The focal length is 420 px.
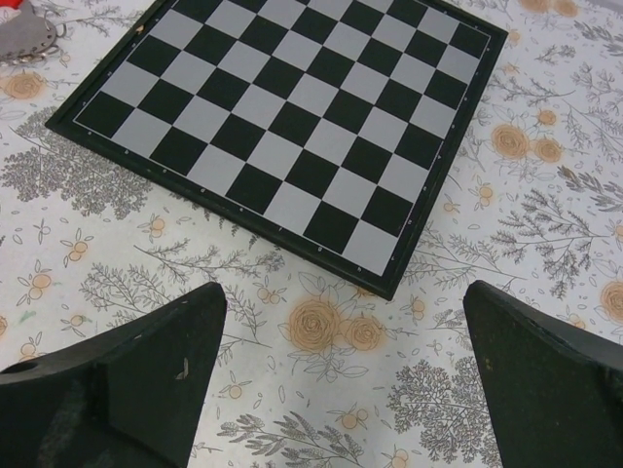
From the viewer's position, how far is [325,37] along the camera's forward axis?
1.344ft

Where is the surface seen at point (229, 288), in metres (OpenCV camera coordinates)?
(-0.066, 0.044, 0.346)

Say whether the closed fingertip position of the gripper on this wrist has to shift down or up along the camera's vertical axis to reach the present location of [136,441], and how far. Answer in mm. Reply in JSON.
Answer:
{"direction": "down", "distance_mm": 24}

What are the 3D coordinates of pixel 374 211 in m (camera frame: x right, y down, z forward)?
(0.053, -0.019, 0.352)

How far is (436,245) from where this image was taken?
36.7 cm

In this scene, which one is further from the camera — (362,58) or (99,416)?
(362,58)

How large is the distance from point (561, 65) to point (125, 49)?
44.6 centimetres

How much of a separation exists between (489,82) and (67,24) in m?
0.420

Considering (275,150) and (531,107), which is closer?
(275,150)

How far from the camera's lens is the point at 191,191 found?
1.148ft

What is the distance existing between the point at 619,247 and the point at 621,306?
0.191 ft

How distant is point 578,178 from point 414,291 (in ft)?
0.692

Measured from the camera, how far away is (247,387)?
1.058 feet

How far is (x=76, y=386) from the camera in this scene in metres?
0.072

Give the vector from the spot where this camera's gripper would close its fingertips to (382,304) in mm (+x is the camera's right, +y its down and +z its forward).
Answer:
(47, 39, 199)

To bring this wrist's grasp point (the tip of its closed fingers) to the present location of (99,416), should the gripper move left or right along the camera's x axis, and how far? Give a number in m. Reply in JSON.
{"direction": "left", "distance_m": 0.050}

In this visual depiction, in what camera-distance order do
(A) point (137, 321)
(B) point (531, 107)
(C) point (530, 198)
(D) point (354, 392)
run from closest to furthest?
(A) point (137, 321)
(D) point (354, 392)
(C) point (530, 198)
(B) point (531, 107)

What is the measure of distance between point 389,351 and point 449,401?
6.1cm

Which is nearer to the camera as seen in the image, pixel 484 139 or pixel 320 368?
pixel 320 368

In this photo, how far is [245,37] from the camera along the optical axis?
40.4cm

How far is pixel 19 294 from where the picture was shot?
13.28 inches

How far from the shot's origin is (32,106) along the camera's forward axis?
1.280 ft

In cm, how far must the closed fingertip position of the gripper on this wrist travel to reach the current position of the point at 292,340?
19.9

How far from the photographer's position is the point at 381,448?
1.024 feet

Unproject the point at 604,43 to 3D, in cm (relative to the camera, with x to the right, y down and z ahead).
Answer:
(33.8, -22.1, 45.8)

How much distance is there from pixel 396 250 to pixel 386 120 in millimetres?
123

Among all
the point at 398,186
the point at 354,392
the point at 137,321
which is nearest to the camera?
the point at 137,321
